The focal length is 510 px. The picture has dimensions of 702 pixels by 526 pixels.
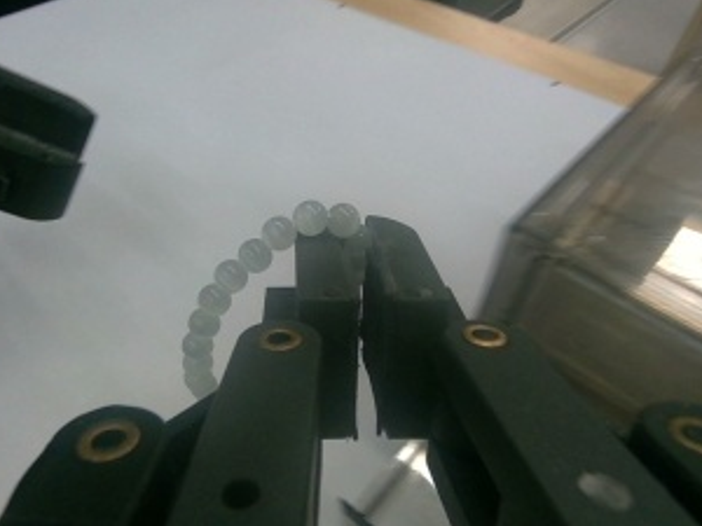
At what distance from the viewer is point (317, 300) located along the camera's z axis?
8.1 centimetres

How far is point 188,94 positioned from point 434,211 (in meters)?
0.192

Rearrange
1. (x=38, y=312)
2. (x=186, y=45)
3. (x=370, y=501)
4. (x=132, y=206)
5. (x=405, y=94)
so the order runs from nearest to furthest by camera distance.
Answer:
(x=370, y=501)
(x=38, y=312)
(x=132, y=206)
(x=405, y=94)
(x=186, y=45)

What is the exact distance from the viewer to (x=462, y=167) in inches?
12.01

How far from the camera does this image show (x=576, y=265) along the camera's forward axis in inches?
4.71

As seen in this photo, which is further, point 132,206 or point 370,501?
point 132,206

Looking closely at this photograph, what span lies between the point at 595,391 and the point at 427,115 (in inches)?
9.50

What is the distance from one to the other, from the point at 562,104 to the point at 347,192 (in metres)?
0.178

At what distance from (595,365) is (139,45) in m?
0.395

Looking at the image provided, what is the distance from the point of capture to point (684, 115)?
0.546 feet

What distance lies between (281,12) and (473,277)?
1.041 feet

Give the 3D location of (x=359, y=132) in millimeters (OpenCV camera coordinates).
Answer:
(5, -83, 323)

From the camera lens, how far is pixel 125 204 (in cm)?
26.8

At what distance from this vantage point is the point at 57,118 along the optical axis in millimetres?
181

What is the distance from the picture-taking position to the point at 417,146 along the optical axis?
317 mm

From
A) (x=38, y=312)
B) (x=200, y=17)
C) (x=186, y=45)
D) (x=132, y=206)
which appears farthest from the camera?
(x=200, y=17)

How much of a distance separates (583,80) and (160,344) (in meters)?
0.355

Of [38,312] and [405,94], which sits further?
[405,94]

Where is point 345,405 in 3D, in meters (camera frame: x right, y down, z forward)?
(-0.001, 0.023, 0.083)

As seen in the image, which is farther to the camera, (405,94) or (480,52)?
(480,52)

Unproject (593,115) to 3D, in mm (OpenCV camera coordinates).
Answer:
(160, -98, 348)

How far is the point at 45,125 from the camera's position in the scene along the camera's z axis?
0.594 ft

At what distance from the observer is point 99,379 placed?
0.199 metres
